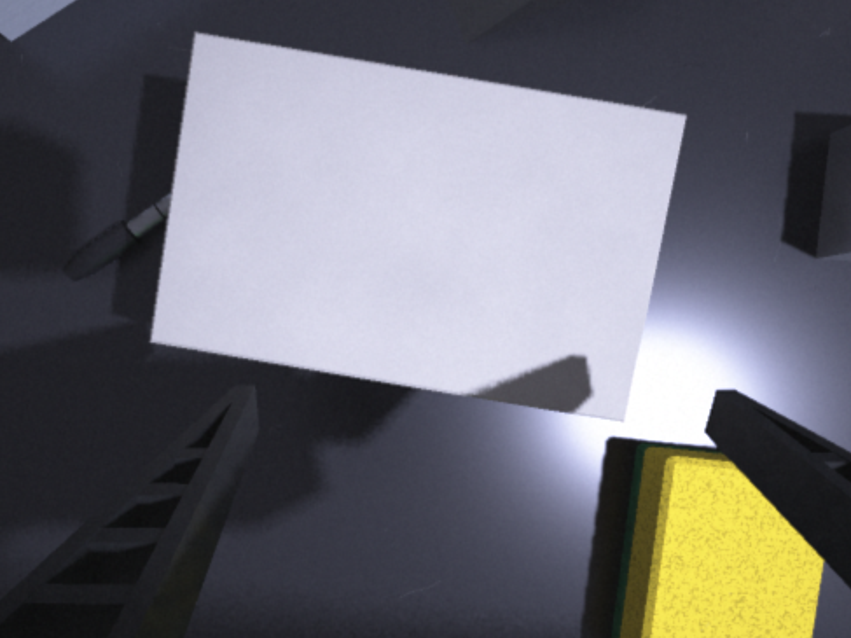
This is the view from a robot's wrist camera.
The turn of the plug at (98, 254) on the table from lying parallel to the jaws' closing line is 34 degrees.
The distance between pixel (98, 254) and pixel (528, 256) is 0.146 m.
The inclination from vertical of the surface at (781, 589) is 90 degrees.
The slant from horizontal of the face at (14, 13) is 90 degrees.
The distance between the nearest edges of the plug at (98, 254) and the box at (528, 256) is 0.011 m.
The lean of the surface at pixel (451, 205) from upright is 90 degrees.
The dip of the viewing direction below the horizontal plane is 86 degrees.
